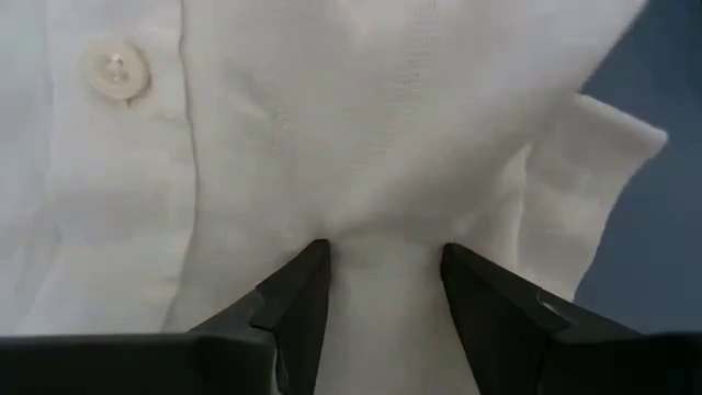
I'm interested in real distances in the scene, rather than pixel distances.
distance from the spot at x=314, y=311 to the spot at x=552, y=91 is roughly 8.7 cm
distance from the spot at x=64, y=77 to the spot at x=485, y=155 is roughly 12.3 cm
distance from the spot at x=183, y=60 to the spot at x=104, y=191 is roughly 4.3 cm
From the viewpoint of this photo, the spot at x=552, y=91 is 9.9 cm away.
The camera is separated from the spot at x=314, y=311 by 8.3 cm.
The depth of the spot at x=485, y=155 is 10.1 cm.
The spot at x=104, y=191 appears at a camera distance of 9.9 cm.
